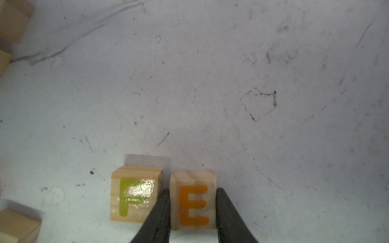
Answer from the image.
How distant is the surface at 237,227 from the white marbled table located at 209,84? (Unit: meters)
About 0.079m.

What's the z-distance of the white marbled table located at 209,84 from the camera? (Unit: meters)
About 0.098m.

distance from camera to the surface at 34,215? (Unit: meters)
About 0.102m.

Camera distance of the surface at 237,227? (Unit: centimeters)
About 6.2cm.

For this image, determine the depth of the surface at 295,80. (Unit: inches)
About 3.8in.

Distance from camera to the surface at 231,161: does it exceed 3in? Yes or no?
Yes.

